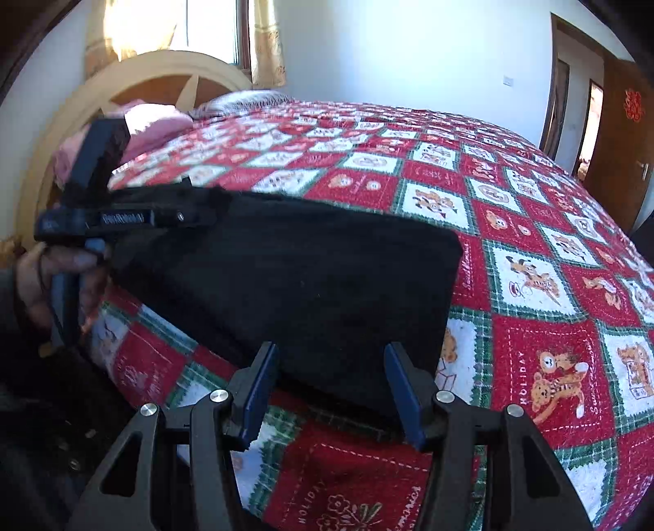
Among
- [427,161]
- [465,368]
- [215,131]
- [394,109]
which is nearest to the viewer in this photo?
[465,368]

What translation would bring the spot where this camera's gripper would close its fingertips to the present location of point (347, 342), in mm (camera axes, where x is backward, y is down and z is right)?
(0, -4, 8)

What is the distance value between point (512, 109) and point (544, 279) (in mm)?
2420

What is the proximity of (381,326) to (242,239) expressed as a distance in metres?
0.128

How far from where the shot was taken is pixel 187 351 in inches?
6.28

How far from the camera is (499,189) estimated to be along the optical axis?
0.315 meters

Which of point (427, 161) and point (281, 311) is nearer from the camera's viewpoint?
point (281, 311)

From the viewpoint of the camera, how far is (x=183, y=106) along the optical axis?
3.380 ft

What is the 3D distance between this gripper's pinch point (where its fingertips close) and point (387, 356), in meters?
0.033

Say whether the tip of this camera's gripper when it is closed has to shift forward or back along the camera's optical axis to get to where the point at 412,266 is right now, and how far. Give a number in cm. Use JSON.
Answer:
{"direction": "forward", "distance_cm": 2.7}

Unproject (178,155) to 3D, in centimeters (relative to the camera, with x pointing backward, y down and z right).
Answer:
(-48.6, -31.2, -37.6)

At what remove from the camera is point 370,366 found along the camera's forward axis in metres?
0.121

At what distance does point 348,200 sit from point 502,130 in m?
1.275

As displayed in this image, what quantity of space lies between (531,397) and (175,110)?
50.97 inches

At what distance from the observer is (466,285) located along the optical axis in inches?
6.61

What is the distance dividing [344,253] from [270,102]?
1.539 meters

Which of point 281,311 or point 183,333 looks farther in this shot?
point 183,333

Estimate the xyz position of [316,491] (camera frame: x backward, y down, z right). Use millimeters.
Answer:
(-90, 101, -6)

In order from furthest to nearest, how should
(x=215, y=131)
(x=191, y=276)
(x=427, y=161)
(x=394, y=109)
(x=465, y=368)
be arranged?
(x=394, y=109)
(x=215, y=131)
(x=427, y=161)
(x=191, y=276)
(x=465, y=368)

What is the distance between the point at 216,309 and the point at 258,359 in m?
0.071

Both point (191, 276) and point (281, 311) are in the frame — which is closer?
point (281, 311)

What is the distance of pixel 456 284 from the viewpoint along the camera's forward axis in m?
0.170

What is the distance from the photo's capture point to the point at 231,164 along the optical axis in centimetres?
38.0

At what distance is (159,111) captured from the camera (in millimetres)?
673

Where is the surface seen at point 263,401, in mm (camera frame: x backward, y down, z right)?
(-83, 44, -25)

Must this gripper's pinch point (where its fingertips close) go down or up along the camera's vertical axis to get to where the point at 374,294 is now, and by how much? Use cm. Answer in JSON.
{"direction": "up", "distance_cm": 2.9}

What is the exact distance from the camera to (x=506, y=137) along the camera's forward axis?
2.243ft
